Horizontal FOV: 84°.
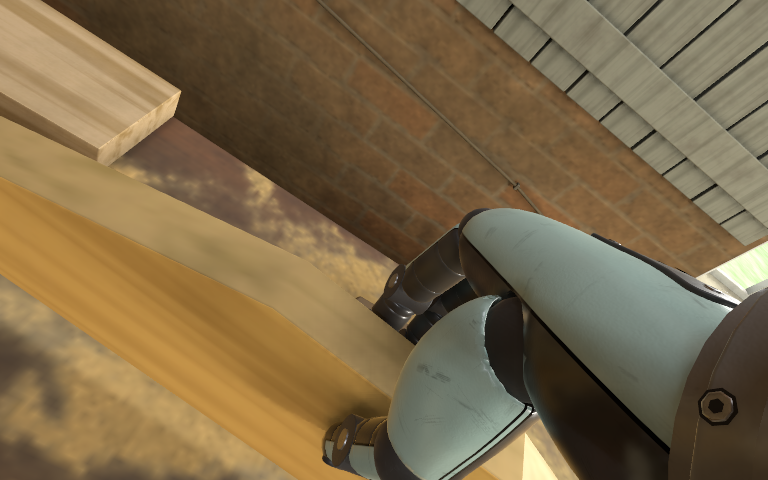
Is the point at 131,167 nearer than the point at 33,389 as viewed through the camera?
No

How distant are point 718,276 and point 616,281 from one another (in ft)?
4.927

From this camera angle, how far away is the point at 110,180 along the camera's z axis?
155mm

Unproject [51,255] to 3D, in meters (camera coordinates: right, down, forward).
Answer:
(-0.125, 0.006, 0.160)

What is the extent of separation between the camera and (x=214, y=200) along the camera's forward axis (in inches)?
13.41

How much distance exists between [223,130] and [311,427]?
1.127 meters

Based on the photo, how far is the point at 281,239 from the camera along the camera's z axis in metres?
0.356

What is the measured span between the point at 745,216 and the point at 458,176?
653 millimetres

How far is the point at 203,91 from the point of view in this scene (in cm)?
109.3

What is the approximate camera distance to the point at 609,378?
6.1 centimetres

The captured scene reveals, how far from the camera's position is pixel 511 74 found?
0.907 m

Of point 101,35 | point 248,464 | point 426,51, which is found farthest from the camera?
point 101,35

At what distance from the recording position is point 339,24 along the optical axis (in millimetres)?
919

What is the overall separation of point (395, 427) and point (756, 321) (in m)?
0.076

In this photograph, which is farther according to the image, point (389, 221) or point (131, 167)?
point (389, 221)

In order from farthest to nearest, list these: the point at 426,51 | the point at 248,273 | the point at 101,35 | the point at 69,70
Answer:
the point at 101,35 → the point at 426,51 → the point at 69,70 → the point at 248,273

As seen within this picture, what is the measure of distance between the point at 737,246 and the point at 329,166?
1.041 m

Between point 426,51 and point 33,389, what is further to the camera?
point 426,51

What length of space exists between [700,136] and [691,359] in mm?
1039

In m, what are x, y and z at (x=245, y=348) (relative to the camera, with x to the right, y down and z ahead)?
(-0.050, 0.039, 0.154)

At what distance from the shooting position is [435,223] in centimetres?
119.7

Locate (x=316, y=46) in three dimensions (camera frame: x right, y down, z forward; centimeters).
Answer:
(-15.2, -43.5, 95.9)

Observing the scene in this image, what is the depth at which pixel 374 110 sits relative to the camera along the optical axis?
102.5 centimetres
